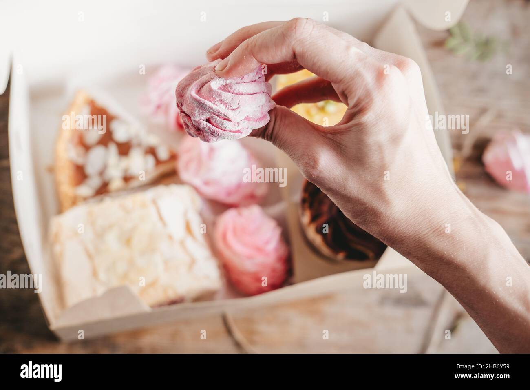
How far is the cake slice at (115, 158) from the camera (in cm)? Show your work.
Edges: (54, 156), (176, 155)
Physical span ≈ 10.9 cm
Apparent span = √((176 − 54)² + (156 − 155)²) = 122 px
Focal length ≈ 510 px
Distance from the camera = focal length × physical span ÷ apparent span = 510 × 10.9 ÷ 122 = 45.6 cm
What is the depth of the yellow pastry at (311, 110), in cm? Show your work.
Edges: (283, 74), (334, 125)
Physical span ≈ 6.0 cm
Apparent span = √((334 − 283)² + (125 − 74)²) = 72 px
Distance from the camera = focal length × physical span ÷ apparent span = 510 × 6.0 ÷ 72 = 42.5 cm
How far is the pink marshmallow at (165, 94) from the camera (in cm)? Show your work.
Edges: (176, 65), (169, 128)
Physical span ≈ 5.7 cm
Apparent span = √((176 − 169)² + (128 − 65)²) = 63 px
Distance from the camera = focal length × physical span ÷ apparent span = 510 × 5.7 ÷ 63 = 46.1 cm
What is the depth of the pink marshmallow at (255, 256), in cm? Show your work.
Edges: (251, 205), (251, 295)
Physical span ≈ 7.6 cm
Apparent span = 295 − 205 = 90 px
Distance from the camera = focal length × physical span ÷ apparent span = 510 × 7.6 ÷ 90 = 43.1 cm
